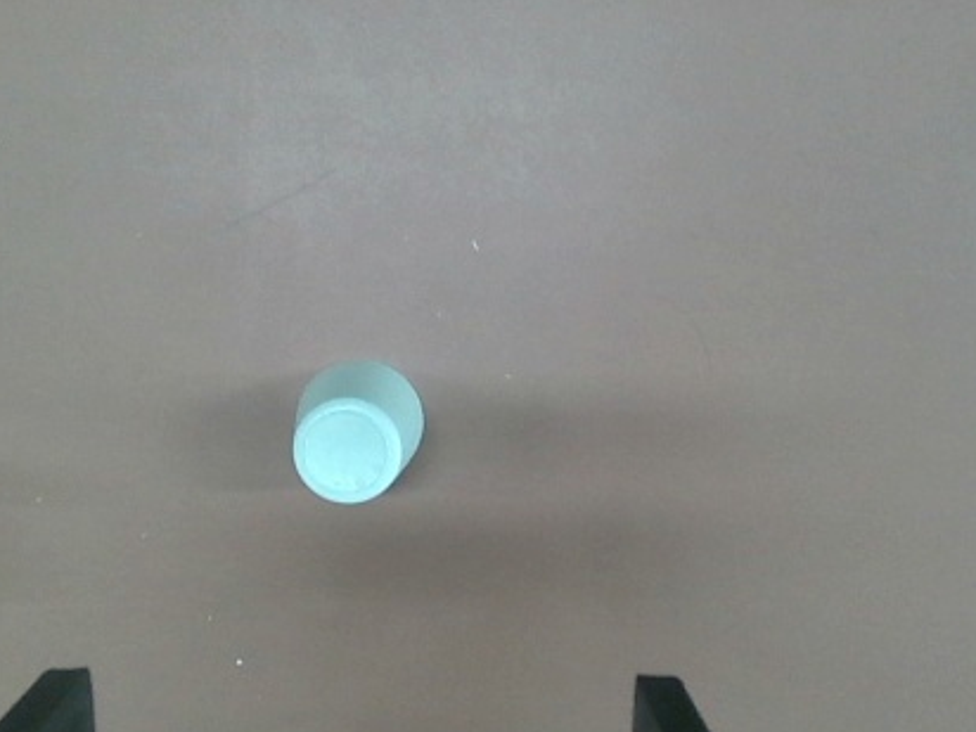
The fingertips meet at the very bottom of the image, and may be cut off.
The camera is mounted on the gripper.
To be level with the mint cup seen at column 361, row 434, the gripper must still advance 30.7 cm.
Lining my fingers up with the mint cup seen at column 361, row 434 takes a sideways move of 2.4 cm left.
